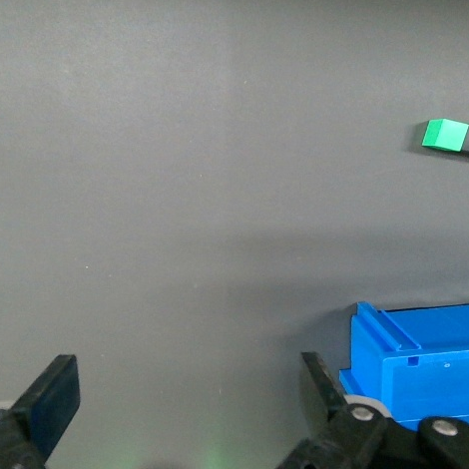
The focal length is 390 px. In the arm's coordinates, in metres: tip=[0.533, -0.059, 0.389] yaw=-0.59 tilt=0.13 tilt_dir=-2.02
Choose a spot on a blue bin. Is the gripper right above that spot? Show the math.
Blue bin: at (423, 351)
Spot straight below the gripper: (202, 219)
Offset right in the picture ≈ 0.258 m
Offset up in the picture ≈ -0.140 m
Picture right, in the arm's axes = (cos(yaw), sin(yaw)) = (cos(-0.59), sin(-0.59)) = (0.831, -0.556)
Picture up, in the arm's axes = (-sin(yaw), cos(yaw)) = (0.556, 0.831)
Move = offset right * picture right + offset up * picture up = 0.258 * (0.831, -0.556) + (-0.140) * (0.556, 0.831) = (0.137, -0.260) m
New position = tip + move = (0.533, -0.059) + (0.137, -0.260) = (0.670, -0.319) m
Distance to move = sqrt(0.137^2 + (-0.260)^2) = 0.294 m
Lined up (within 0.02 m)? 0.294 >= 0.02, so no
